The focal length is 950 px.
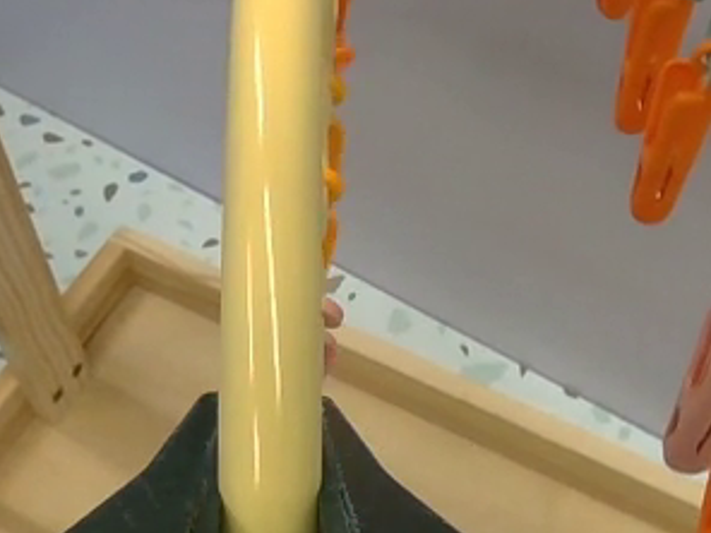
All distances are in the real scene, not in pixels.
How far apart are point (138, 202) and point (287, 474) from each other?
2.227 feet

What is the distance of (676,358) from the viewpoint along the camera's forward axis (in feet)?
1.906

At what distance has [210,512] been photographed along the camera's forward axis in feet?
0.320

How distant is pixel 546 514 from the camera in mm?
609

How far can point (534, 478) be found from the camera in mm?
623

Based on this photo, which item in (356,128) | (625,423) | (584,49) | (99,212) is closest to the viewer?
(584,49)

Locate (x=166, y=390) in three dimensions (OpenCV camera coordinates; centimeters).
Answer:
(-13.2, 8.6, 64.9)

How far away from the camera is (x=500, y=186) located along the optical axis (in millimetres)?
562

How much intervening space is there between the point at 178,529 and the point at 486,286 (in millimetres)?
560

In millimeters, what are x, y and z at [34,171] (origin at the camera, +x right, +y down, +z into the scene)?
(-266, -79, 768)

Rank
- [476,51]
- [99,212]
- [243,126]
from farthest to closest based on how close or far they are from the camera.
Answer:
[99,212], [476,51], [243,126]

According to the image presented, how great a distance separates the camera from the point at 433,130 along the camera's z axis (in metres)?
0.563

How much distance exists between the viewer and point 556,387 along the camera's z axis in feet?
2.192

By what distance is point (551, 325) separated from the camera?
24.77 inches

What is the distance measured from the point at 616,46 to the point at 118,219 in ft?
1.401

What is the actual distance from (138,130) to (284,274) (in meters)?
0.679

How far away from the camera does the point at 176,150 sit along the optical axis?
2.428 ft

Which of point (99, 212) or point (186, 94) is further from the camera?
point (99, 212)

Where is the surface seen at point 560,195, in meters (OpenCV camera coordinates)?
(0.114, -0.039, 0.542)

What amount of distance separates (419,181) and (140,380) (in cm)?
23.7

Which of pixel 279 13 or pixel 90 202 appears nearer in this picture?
pixel 279 13

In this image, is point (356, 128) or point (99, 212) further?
point (99, 212)

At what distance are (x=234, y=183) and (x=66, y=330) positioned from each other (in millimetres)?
517
